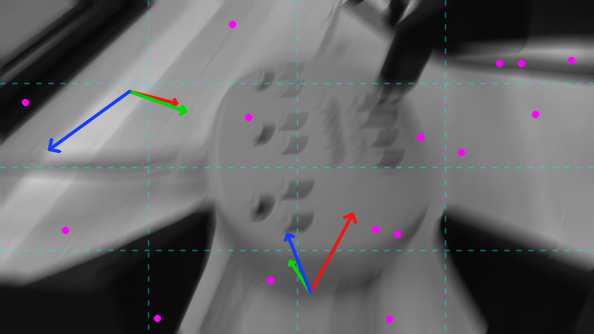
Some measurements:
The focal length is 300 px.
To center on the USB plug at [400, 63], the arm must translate right.
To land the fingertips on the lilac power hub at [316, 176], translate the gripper 0.4 cm to the left, 1.7 cm up and 0.3 cm forward.
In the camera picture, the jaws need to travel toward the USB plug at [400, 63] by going up.
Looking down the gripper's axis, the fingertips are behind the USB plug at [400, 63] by 1.5 cm.
